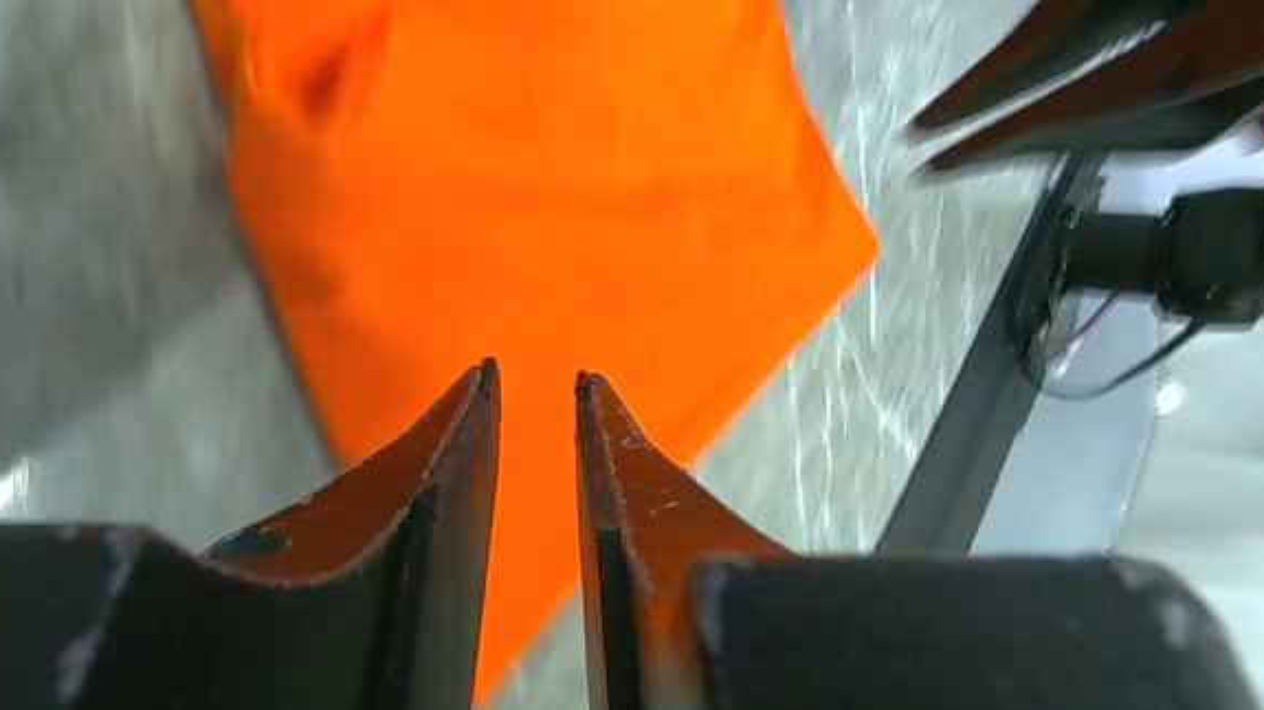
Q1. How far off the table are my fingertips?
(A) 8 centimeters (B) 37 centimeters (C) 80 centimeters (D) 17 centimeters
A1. (A) 8 centimeters

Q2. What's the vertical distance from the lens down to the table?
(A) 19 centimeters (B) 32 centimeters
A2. (A) 19 centimeters

